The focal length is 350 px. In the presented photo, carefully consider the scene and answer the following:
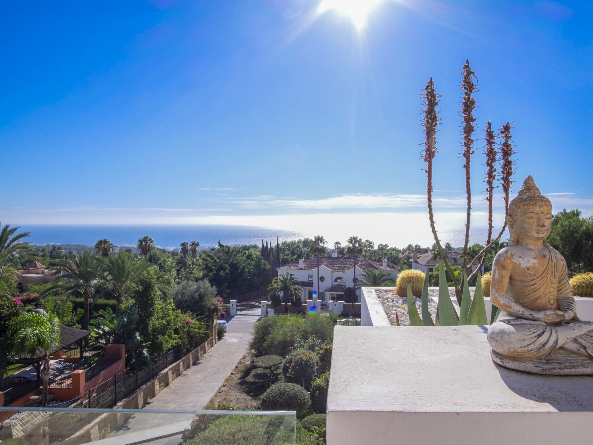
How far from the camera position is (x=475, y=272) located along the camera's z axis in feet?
18.2

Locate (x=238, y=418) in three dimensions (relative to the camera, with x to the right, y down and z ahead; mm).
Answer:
(-416, 1424, 2576)

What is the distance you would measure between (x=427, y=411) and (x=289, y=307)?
30644 millimetres

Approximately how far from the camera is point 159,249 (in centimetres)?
7562

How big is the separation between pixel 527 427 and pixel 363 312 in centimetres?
817

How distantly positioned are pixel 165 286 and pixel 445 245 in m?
41.1

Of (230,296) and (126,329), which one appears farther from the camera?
(230,296)

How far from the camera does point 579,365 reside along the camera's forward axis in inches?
99.4

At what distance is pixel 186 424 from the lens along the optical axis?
2.56 m

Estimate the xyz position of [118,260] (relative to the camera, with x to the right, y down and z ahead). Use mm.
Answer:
(-10271, 2181, 20768)

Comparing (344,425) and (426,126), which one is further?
(426,126)

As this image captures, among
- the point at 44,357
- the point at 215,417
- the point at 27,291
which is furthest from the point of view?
the point at 27,291

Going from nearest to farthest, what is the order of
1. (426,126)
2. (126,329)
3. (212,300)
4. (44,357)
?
(426,126) < (44,357) < (126,329) < (212,300)

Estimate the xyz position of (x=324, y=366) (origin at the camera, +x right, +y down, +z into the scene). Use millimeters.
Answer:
(1061, 5437, 13209)

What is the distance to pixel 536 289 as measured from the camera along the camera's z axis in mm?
2964

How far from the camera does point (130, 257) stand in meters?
22.8

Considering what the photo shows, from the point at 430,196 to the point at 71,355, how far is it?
1781 centimetres

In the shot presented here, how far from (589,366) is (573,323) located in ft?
1.09

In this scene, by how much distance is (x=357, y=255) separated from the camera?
3857 centimetres

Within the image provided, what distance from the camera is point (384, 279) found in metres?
32.0

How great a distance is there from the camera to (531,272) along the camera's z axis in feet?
9.69

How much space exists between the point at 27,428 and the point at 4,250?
73.2 ft

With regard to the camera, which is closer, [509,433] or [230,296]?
[509,433]
